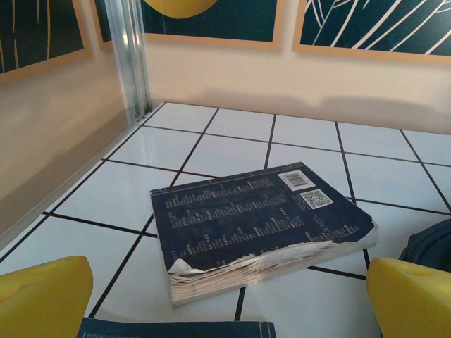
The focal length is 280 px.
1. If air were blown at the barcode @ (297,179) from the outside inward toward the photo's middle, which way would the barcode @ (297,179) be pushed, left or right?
Left
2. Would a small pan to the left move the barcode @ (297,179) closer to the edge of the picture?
Yes
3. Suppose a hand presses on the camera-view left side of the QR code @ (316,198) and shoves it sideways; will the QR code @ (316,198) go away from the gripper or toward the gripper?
Away from the gripper
